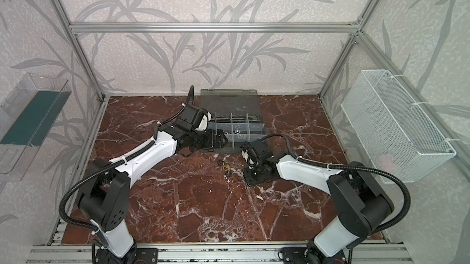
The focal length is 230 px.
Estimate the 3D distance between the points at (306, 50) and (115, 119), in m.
0.970
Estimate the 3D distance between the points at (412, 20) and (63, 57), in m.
1.278
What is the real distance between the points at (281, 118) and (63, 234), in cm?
102.1
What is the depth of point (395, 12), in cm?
81.7
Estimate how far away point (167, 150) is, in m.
0.600
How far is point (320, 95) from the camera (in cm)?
126.4
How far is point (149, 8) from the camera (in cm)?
92.5
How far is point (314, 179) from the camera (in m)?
0.555
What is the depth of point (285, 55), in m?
1.108
